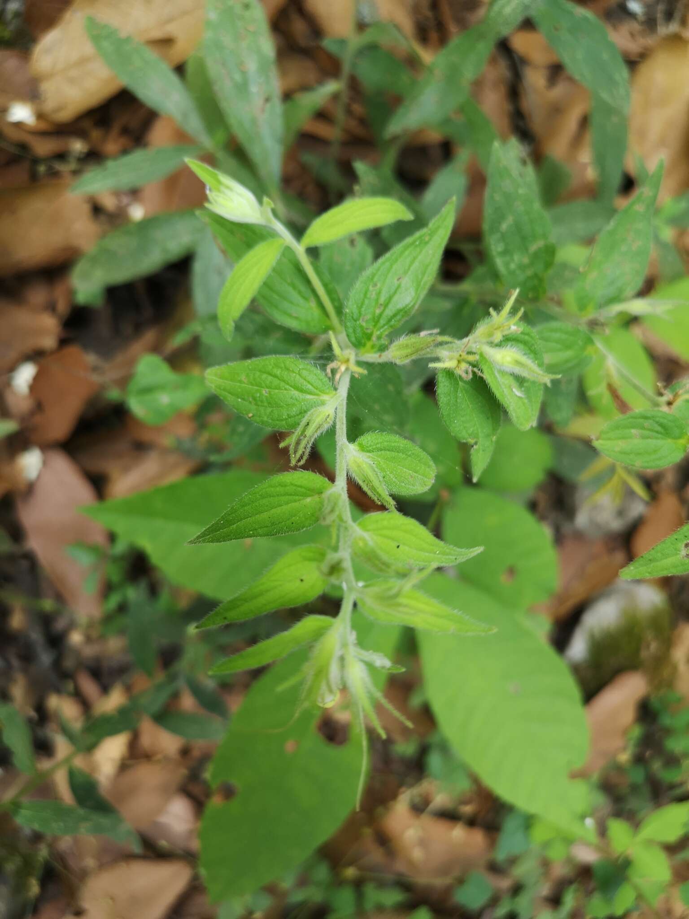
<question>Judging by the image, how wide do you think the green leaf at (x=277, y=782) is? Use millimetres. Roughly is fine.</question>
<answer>47 millimeters.</answer>
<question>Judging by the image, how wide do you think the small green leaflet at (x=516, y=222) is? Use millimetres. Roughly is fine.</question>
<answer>17 millimeters.</answer>
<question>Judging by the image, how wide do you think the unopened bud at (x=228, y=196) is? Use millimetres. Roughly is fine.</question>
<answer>9 millimeters.</answer>
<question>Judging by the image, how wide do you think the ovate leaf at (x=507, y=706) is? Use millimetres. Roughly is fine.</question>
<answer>45 millimeters.</answer>
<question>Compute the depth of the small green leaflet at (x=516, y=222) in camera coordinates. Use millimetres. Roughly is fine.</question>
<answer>235 millimeters.</answer>
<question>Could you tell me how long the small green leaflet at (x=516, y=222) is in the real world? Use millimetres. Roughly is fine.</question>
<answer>41 millimeters.</answer>
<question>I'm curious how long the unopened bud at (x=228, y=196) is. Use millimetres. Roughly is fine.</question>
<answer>22 millimeters.</answer>
